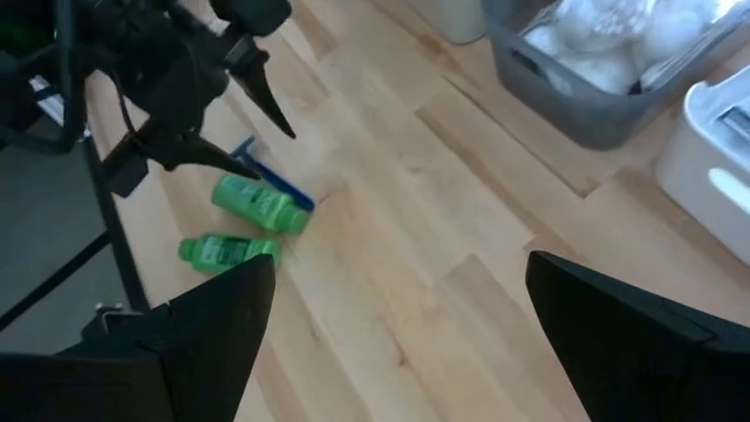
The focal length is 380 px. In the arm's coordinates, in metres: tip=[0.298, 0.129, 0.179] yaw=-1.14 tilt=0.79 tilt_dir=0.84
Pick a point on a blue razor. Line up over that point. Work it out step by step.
Blue razor: pixel (275, 178)
Where the gripper would land: (485, 320)
Error right in the picture ~ -0.183 m
Error up in the picture ~ 0.136 m
Picture right, in the arm's axes = (cos(yaw), sin(yaw)) = (cos(-1.14), sin(-1.14)) = (0.418, -0.909)
Picture up, in the arm's axes = (-sin(yaw), cos(yaw)) = (0.909, 0.418)
Move = error right * picture right + error up * picture up = -0.183 * (0.418, -0.909) + 0.136 * (0.909, 0.418) = (0.047, 0.223) m
New position = tip + move = (0.298, 0.129) + (0.047, 0.223) = (0.345, 0.352) m
Length of the move = sqrt(0.047**2 + 0.223**2) = 0.228 m
Lined up already (within 0.02 m)? 0.228 >= 0.02, so no
